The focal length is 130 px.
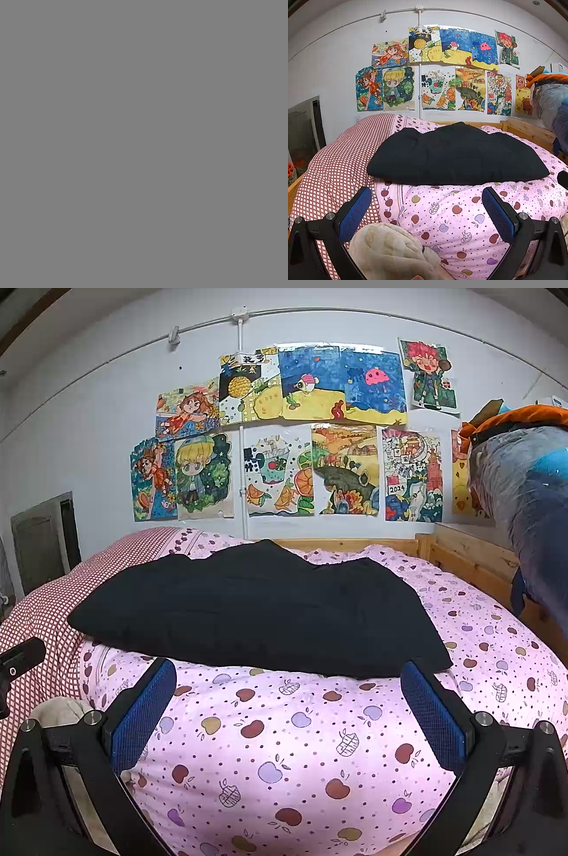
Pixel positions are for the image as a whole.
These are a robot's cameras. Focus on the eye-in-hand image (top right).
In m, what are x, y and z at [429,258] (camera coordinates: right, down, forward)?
(0.003, 0.224, 0.178)

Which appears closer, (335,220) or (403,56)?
(335,220)

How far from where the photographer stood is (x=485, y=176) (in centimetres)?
28.1

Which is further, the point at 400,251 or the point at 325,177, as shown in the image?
the point at 325,177

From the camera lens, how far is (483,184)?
286 millimetres

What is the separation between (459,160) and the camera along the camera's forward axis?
0.29 metres

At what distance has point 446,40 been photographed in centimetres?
84.5

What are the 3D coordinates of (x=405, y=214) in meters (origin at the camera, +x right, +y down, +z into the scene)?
(-0.048, 0.155, 0.245)

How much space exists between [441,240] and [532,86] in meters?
0.93

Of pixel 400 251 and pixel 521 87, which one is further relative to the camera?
pixel 521 87

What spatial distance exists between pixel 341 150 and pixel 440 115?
2.650 feet

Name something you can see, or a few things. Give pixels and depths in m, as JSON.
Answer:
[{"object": "black garment", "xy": [454, 155], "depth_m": 0.294}]

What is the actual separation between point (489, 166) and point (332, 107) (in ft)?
4.30

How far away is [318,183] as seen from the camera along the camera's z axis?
0.733 feet

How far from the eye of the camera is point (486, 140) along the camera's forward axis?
0.36 m

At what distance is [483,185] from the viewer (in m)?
0.28

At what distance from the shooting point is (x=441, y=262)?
0.19 metres

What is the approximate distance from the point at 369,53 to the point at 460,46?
741 mm
